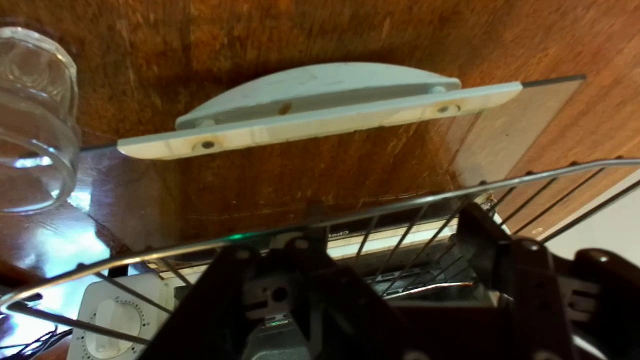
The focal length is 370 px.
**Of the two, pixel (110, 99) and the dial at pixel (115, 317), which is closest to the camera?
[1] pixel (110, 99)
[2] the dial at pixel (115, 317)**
1

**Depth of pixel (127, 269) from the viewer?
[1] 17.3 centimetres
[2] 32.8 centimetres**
2

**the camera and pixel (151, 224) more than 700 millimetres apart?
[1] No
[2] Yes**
1

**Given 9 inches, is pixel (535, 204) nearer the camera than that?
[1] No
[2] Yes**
1

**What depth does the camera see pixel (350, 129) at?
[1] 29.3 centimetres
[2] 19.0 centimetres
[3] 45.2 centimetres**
2

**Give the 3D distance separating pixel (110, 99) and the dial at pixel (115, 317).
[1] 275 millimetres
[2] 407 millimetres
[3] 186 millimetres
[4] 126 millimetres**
3

